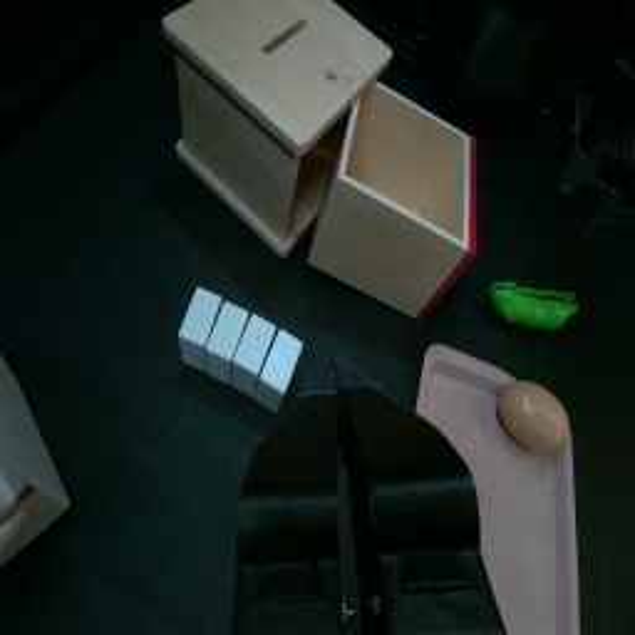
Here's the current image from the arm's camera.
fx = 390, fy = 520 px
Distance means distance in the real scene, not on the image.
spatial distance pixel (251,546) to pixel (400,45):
66 cm
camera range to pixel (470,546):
7 cm
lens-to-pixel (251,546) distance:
7 cm
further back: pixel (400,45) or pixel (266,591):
pixel (400,45)
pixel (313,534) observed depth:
7 cm
